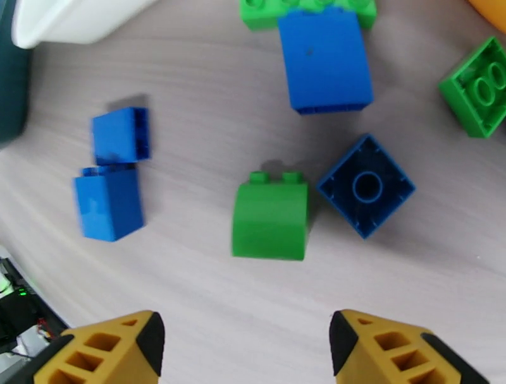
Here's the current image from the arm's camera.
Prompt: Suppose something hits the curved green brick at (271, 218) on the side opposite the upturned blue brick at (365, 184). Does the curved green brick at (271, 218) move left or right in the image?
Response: Right.

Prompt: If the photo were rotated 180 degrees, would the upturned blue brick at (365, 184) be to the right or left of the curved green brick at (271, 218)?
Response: Left.

